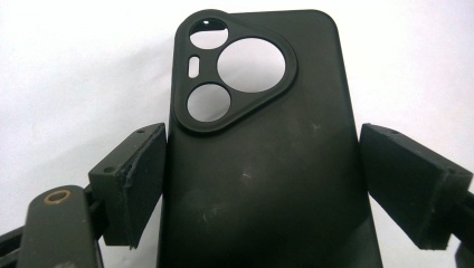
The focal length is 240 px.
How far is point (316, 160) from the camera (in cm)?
8.8
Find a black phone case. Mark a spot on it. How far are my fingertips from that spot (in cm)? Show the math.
Where the fingertips would meet: pixel (257, 150), depth ≈ 11.4 cm
Black phone case: pixel (267, 207), depth ≈ 8.4 cm
Ahead = object depth - fingertip depth = 8.4 - 11.4 = -3.0 cm
Right of the fingertips ≈ 0.1 cm
Down from the fingertips ≈ 1.8 cm
Distance = √(ahead² + right² + down²) = √((-3.0)² + 0.1² + 1.8²) = 3.5 cm
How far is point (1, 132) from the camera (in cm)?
12.6
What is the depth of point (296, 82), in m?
0.096
